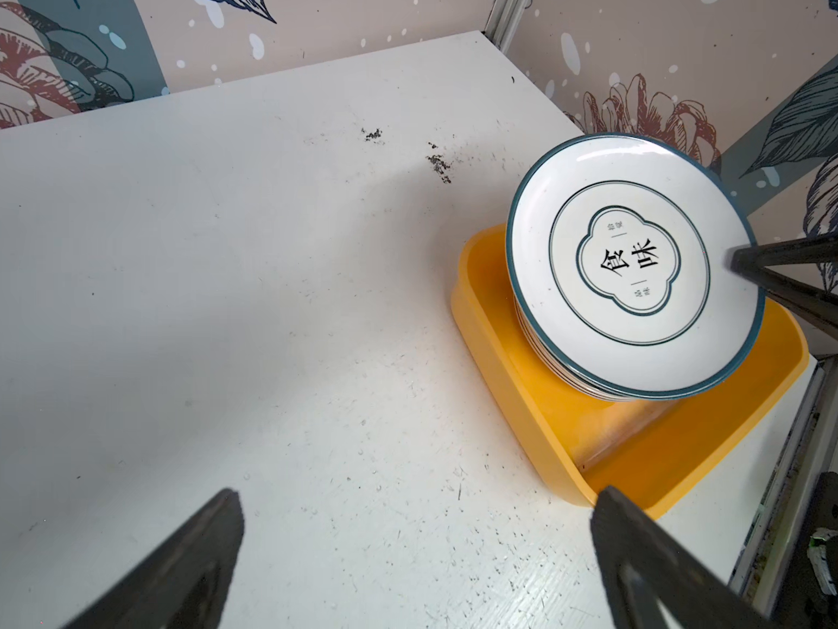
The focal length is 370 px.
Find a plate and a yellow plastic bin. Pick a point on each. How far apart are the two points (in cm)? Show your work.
Plate: at (641, 315), depth ~ 25.3 cm
Yellow plastic bin: at (565, 423), depth ~ 35.2 cm
Difference across the image ~ 10.3 cm
Depth difference = 35.2 - 25.3 = 9.9 cm
Total distance = sqrt(difference across the image**2 + depth difference**2) = sqrt(10.3**2 + 9.9**2) = 14.3 cm
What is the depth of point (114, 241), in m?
0.323
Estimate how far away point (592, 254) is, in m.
0.261
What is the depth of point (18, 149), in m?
0.339
